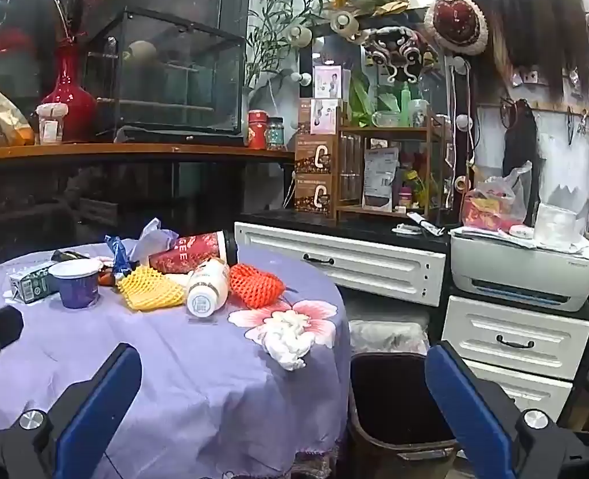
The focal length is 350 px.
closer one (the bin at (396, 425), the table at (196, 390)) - The table.
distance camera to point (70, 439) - 62 mm.
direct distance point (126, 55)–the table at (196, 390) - 1182 mm.
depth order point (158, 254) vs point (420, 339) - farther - Point (420, 339).
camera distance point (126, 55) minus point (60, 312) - 586 mm.
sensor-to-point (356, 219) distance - 1213 mm.
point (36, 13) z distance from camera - 988 mm.
